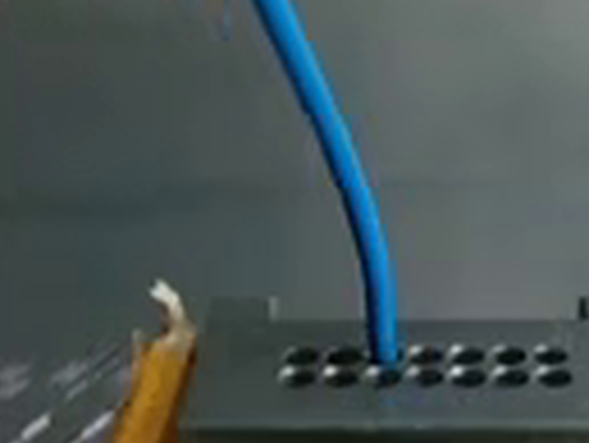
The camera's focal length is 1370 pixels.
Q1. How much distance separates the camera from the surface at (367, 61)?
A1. 41.1 cm

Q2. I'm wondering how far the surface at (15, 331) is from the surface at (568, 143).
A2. 18.5 cm

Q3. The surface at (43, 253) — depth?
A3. 44.1 cm

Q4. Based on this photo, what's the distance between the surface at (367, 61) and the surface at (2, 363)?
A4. 15.3 cm

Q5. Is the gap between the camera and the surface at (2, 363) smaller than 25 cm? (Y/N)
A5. N

